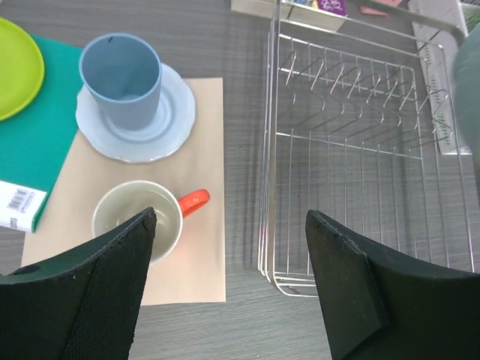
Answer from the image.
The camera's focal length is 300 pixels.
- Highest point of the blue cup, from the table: 116 mm
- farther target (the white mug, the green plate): The green plate
